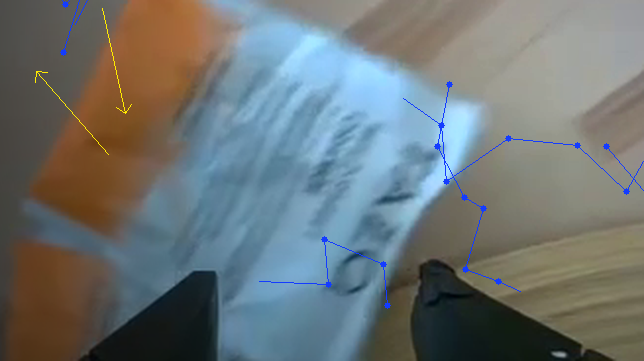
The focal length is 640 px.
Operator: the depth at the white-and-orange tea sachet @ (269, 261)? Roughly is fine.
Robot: ~13 cm
